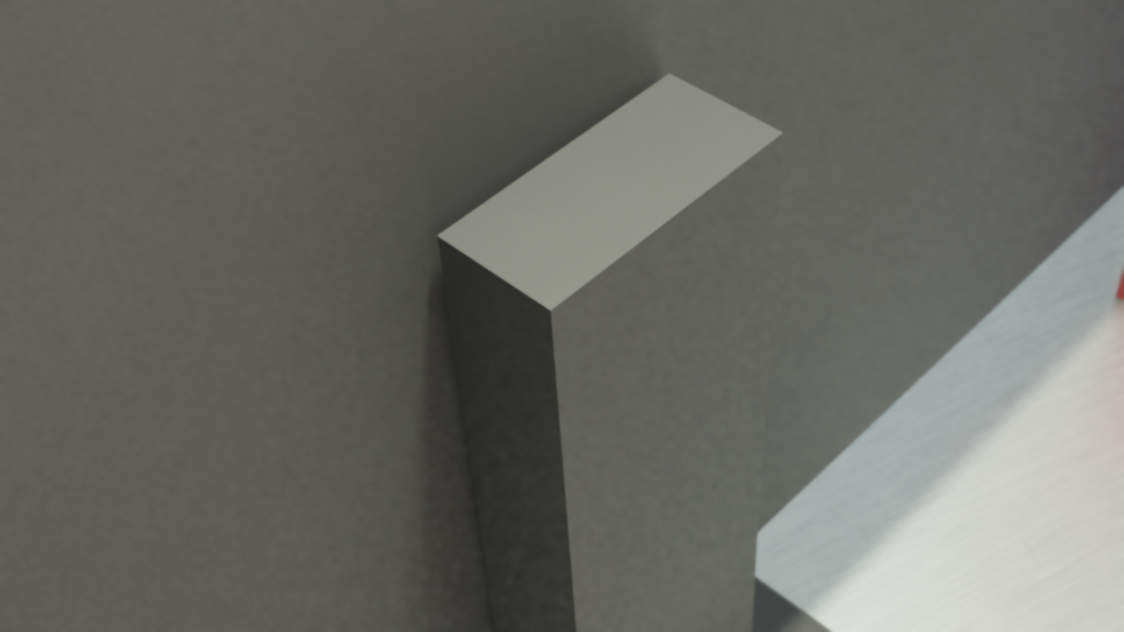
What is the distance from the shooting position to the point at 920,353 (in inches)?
17.22

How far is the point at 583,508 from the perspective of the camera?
273mm

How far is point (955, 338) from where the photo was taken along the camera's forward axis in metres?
0.453

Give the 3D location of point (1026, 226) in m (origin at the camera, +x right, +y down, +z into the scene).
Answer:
(0.133, -0.026, 0.450)

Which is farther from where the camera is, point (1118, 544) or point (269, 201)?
point (1118, 544)

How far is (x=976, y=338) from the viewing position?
1.987 feet

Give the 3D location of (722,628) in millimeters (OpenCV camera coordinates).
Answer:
(36, 70, 351)

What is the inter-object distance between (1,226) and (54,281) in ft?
0.040

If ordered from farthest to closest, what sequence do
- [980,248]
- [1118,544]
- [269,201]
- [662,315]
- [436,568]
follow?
1. [1118,544]
2. [980,248]
3. [436,568]
4. [662,315]
5. [269,201]

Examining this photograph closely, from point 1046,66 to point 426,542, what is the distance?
0.214m

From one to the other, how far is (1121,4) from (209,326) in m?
0.295

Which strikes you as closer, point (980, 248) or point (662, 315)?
point (662, 315)

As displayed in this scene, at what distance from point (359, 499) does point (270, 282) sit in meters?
0.057

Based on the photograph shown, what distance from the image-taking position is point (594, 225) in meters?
0.247

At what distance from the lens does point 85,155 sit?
190 mm

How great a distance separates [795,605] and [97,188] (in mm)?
365

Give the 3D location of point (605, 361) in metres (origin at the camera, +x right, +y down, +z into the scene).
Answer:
(0.007, 0.007, 0.254)

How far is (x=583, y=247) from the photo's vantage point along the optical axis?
0.798 feet

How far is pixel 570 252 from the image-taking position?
0.796 feet

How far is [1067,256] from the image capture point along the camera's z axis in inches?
24.98

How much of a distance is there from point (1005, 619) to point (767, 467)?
0.165 metres

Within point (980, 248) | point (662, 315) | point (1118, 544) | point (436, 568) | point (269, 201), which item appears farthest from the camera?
point (1118, 544)

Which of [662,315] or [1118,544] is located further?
[1118,544]
